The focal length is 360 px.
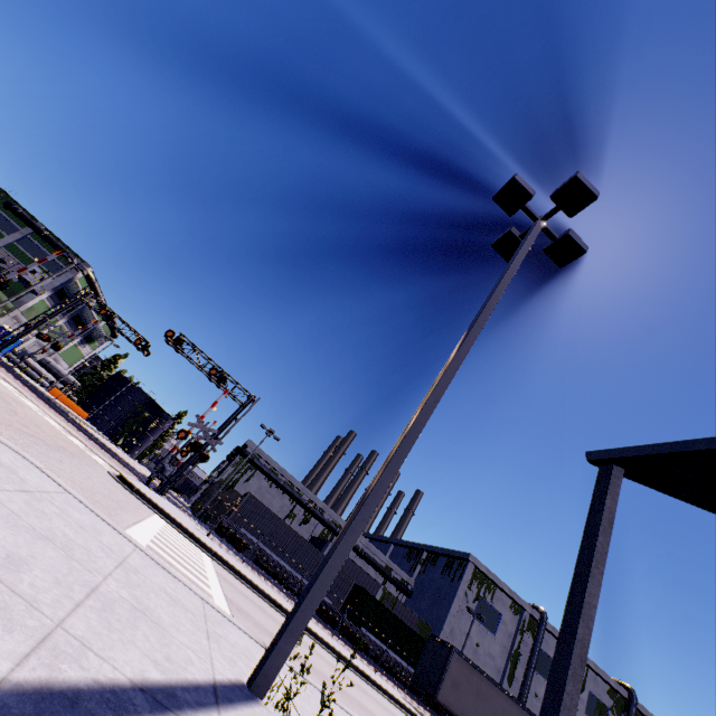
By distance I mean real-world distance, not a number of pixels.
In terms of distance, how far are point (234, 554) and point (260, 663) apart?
2494cm

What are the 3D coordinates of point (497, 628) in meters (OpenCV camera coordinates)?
(17.20, 33.37, 44.22)

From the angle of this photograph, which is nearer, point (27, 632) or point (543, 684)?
point (27, 632)

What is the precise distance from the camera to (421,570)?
170 feet

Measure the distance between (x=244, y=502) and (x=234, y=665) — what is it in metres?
29.4

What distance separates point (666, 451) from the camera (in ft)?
17.8

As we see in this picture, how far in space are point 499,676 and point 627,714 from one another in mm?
19799

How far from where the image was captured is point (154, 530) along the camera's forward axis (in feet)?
34.1

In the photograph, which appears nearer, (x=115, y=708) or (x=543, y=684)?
(x=115, y=708)

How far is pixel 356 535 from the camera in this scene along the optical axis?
427cm

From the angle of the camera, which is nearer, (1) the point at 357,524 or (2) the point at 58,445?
(1) the point at 357,524

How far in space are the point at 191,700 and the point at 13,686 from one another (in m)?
1.40

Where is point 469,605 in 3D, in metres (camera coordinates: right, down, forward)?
(13.56, 30.20, 43.62)

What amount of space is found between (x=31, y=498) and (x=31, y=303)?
58.3 m

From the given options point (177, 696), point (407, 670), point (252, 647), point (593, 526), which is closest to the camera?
point (177, 696)

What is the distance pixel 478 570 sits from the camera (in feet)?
149

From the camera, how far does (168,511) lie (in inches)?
627

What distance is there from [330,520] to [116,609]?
51.2m

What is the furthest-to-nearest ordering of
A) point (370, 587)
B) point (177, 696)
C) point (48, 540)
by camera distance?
point (370, 587)
point (48, 540)
point (177, 696)

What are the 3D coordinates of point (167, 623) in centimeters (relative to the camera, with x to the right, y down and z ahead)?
(-180, 250, 337)

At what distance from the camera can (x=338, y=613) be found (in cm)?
3020

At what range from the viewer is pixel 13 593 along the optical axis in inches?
79.4

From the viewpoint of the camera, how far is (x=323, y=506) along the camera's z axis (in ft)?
162
